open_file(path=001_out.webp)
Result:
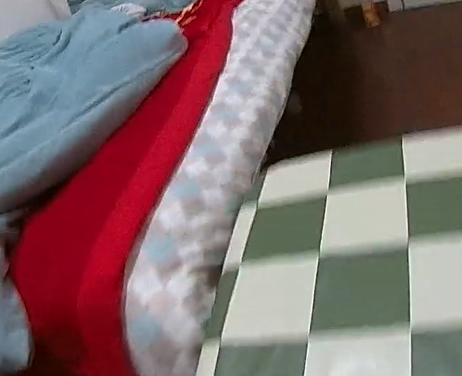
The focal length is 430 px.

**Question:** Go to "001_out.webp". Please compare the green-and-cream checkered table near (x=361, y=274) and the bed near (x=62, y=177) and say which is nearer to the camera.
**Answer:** the green-and-cream checkered table

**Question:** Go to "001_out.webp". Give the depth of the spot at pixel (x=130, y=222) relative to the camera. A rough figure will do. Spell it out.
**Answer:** forty-six centimetres

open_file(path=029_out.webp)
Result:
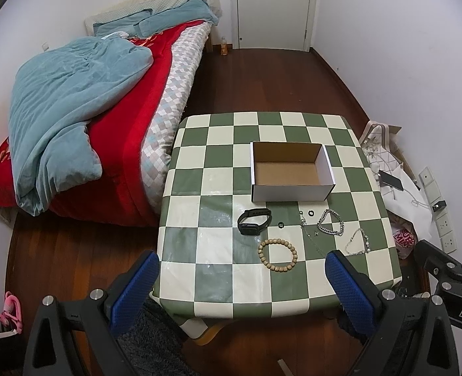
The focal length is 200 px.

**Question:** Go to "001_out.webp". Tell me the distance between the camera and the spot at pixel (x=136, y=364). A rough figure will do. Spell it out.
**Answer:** thirty-eight centimetres

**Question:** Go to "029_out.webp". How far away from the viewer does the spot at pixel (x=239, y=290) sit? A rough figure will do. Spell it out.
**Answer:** thirty-six centimetres

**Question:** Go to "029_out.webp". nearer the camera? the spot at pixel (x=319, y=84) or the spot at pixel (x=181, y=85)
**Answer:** the spot at pixel (x=181, y=85)

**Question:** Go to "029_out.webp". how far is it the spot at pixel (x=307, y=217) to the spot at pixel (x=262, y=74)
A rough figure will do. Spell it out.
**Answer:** one hundred sixty-one centimetres

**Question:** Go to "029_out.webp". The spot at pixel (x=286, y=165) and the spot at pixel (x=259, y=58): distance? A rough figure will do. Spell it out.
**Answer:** one hundred eighty-nine centimetres

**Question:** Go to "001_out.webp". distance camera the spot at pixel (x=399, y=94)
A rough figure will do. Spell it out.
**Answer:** one hundred thirty-seven centimetres

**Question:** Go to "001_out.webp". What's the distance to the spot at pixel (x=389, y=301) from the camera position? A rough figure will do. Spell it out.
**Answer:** twenty-nine centimetres

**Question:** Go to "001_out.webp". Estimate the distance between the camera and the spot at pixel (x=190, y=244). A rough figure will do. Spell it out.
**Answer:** forty-five centimetres

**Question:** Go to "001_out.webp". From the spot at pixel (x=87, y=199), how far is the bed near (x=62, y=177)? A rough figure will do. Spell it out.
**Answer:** twelve centimetres

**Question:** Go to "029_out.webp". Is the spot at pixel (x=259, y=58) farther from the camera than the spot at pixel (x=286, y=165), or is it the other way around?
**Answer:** the spot at pixel (x=259, y=58)

